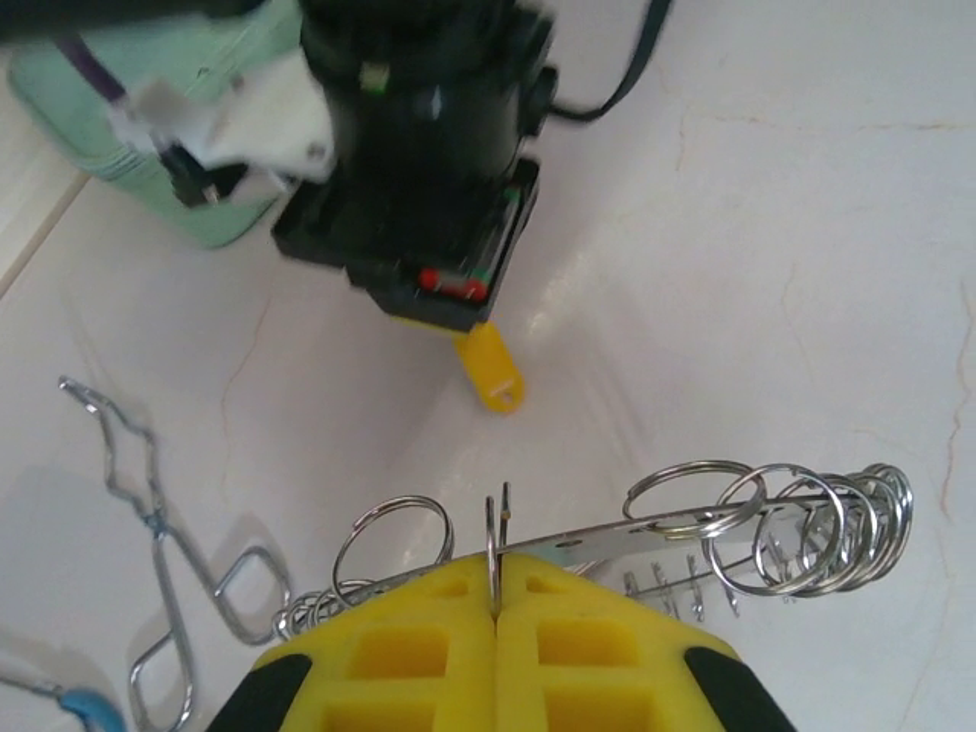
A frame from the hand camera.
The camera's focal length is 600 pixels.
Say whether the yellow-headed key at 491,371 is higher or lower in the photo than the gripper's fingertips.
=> higher
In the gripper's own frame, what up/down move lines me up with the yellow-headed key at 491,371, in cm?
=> 5 cm down
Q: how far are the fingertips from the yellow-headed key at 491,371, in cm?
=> approx. 18 cm
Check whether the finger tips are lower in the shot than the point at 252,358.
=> yes
